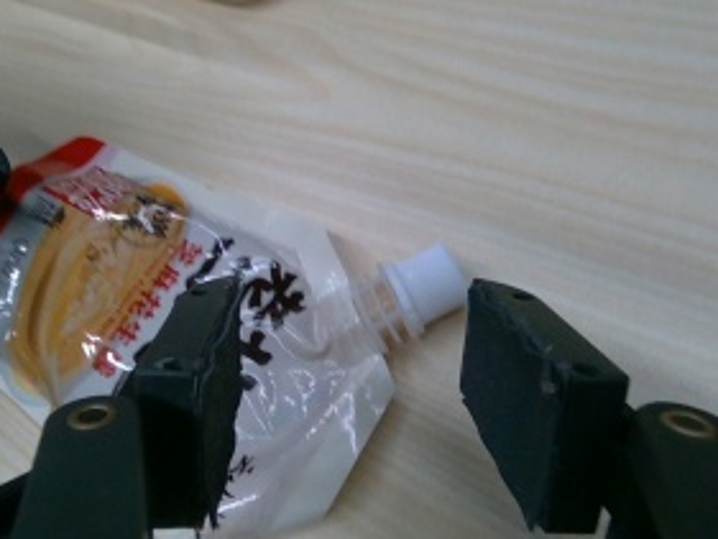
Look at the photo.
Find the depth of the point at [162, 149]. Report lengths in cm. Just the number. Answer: 21
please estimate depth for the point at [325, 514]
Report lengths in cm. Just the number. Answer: 14
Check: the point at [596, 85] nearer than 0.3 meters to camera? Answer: Yes
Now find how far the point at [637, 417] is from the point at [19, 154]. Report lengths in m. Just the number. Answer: 0.24
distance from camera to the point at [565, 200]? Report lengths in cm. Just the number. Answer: 16
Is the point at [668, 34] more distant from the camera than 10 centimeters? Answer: Yes
